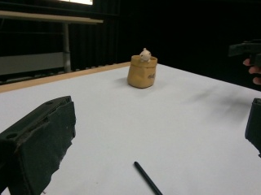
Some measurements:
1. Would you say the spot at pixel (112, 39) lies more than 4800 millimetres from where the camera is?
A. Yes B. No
B
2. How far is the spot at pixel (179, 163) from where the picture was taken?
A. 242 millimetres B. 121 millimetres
A
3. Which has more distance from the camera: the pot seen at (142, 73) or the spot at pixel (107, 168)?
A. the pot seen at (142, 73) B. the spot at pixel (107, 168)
A
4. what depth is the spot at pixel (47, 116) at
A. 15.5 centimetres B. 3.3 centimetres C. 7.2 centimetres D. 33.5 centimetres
C
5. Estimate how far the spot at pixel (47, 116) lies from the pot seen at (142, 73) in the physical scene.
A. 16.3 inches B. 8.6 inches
A
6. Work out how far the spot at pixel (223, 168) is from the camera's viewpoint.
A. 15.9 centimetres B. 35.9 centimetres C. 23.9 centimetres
C
